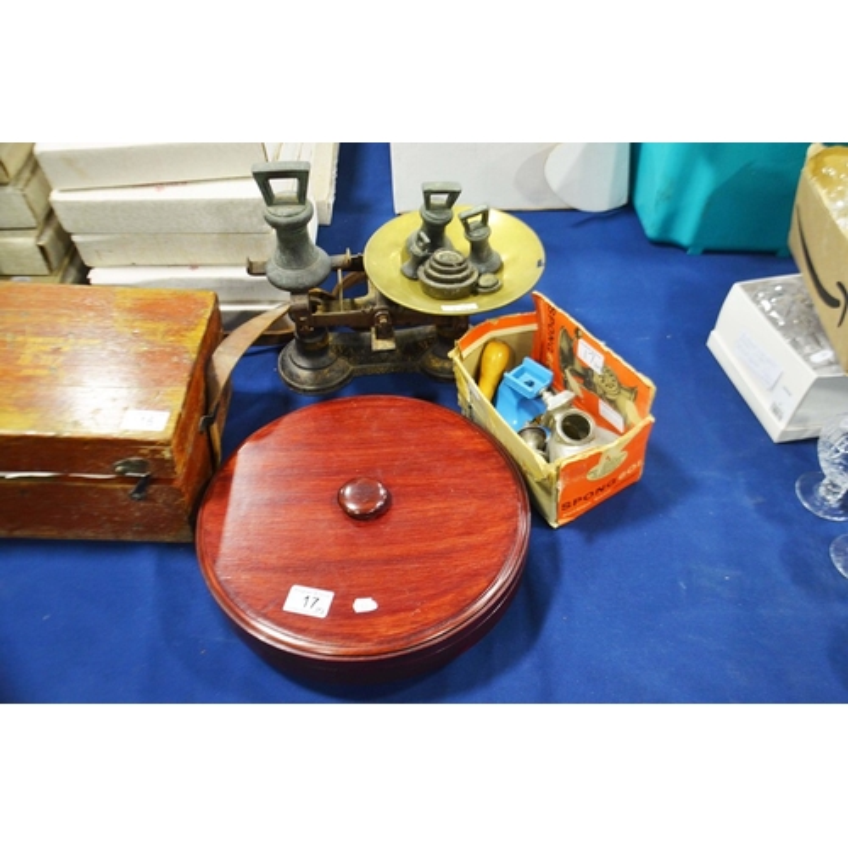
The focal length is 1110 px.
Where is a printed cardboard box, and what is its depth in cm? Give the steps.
Location: (591, 396)
Endpoints: (506, 316), (618, 490)
Apparent size = √((618 − 506)² + (490 − 316)²) = 207 px
True size ≈ 22.5 cm
Distance = focal length × true size / apparent size = 1110 × 22.5 / 207 = 120.7 cm
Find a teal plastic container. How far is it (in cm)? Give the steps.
Location: (718, 194)
Endpoints: (631, 192), (794, 195)
Apparent size = √((794 − 631)² + (195 − 192)²) = 163 px
True size ≈ 21.7 cm
Distance = focal length × true size / apparent size = 1110 × 21.7 / 163 = 147.8 cm
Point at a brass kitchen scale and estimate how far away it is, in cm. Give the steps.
Location: (387, 282)
Endpoints: (251, 272), (543, 262)
Apparent size = √((543 − 251)² + (272 − 262)²) = 292 px
True size ≈ 33.3 cm
Distance = focal length × true size / apparent size = 1110 × 33.3 / 292 = 126.6 cm
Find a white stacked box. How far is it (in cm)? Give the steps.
Location: (178, 211)
Endpoints: (53, 204), (328, 217)
Apparent size = √((328 − 53)² + (217 − 204)²) = 275 px
True size ≈ 32.4 cm
Distance = focal length × true size / apparent size = 1110 × 32.4 / 275 = 130.8 cm
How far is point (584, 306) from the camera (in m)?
1.462
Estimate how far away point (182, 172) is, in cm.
129.3
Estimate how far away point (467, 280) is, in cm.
120.9
